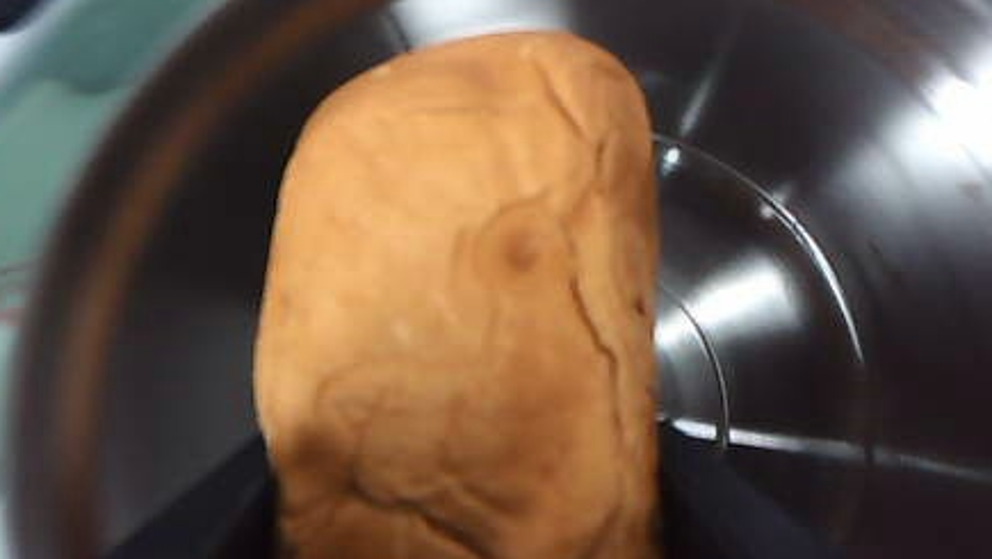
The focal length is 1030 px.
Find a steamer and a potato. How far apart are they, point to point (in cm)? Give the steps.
Steamer: at (904, 357), depth ~ 15.9 cm
Potato: at (470, 398), depth ~ 9.8 cm
Difference across the image ~ 6.7 cm
Depth difference = 15.9 - 9.8 = 6.1 cm
Straight-line distance = sqrt(difference across the image**2 + depth difference**2) = sqrt(6.7**2 + 6.1**2) = 9.1 cm
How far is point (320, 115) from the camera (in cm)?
11.8
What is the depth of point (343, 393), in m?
0.10
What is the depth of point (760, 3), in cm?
15.1
